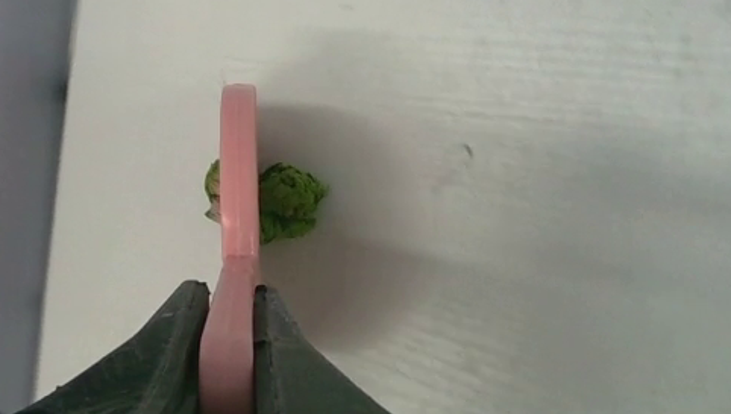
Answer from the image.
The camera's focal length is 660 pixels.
Tell me the distance between the spot at (316, 373) and the spot at (636, 82). In millimetres, please.
183
Any idea how far the spot at (323, 254) is from the spot at (182, 150), in millimetres?
81
closest to cam between the spot at (316, 373) and the spot at (182, 150)?
spot at (316, 373)
How far off is the spot at (675, 135) from the spot at (592, 46), in millimetres?
40
